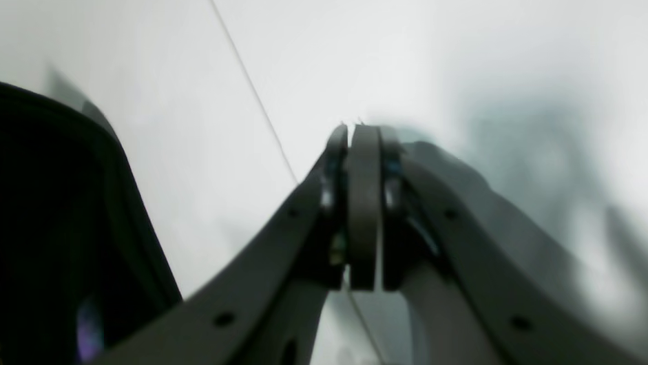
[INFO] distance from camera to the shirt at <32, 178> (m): 0.229
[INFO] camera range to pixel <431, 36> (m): 0.114
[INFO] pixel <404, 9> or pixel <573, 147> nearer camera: pixel <573, 147>
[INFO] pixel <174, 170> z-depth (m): 0.188
